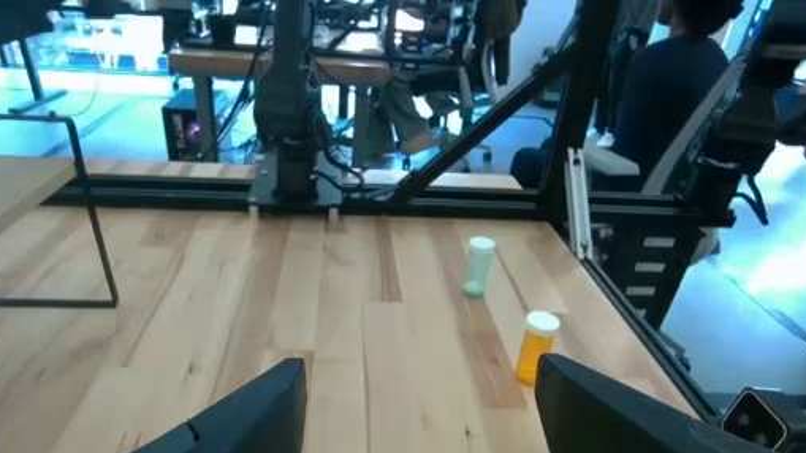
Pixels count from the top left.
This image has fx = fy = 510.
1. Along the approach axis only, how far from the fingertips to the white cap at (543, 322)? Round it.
29 cm
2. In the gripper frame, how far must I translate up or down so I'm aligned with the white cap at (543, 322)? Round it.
down: 11 cm
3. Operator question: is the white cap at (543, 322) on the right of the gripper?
yes
